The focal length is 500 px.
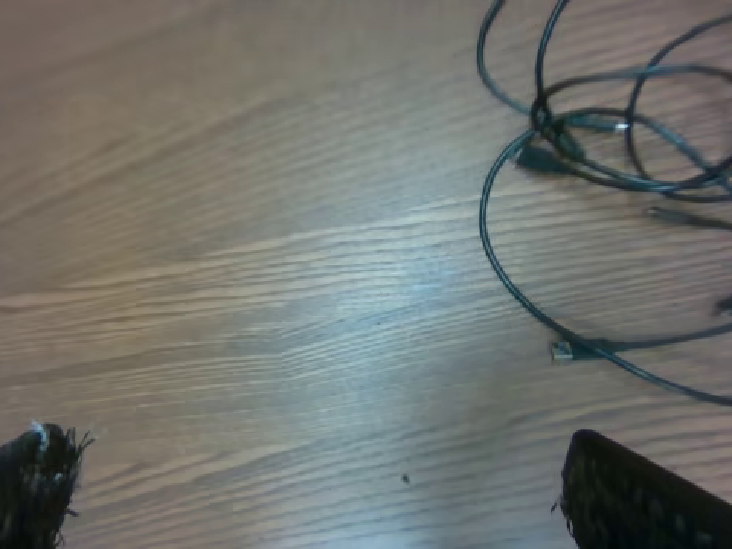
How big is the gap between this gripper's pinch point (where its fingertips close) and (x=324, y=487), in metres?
0.317

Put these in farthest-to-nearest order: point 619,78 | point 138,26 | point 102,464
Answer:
point 138,26 > point 102,464 > point 619,78

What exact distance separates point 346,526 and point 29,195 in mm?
405

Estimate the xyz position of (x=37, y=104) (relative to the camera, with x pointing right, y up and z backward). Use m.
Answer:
(-0.312, 0.162, -0.442)

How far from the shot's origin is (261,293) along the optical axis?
1.311 feet

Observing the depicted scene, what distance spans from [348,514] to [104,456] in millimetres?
215

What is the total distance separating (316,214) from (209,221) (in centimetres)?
9.3

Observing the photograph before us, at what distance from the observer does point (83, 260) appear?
424 millimetres

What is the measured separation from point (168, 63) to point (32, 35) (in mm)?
153

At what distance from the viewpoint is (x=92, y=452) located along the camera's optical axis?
1.344ft

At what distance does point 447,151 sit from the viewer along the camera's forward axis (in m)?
0.388

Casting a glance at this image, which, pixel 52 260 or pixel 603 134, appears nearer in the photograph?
pixel 603 134

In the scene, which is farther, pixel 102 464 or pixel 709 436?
pixel 102 464

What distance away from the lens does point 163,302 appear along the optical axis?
0.410 m

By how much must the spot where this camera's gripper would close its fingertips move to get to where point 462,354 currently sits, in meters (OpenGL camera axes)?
(0.079, -0.025, -0.281)

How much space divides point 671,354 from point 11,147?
22.97 inches

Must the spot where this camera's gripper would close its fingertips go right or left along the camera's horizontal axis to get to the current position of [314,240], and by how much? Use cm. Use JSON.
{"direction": "left", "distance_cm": 3.4}

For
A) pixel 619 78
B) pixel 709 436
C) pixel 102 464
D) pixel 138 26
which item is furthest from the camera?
pixel 138 26

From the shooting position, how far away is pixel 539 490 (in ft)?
1.188

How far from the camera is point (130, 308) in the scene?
41.4 centimetres

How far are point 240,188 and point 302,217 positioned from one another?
61mm

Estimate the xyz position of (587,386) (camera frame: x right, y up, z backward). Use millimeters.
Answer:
(156, -79, -363)

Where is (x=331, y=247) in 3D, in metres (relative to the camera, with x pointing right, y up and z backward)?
(-0.028, 0.021, -0.395)

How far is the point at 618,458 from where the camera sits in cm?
8.3

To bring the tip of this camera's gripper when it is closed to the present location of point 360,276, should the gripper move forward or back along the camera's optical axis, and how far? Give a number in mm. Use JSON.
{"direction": "forward", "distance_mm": 295}

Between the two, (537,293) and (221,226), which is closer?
(537,293)

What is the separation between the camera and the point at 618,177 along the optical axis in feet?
1.199
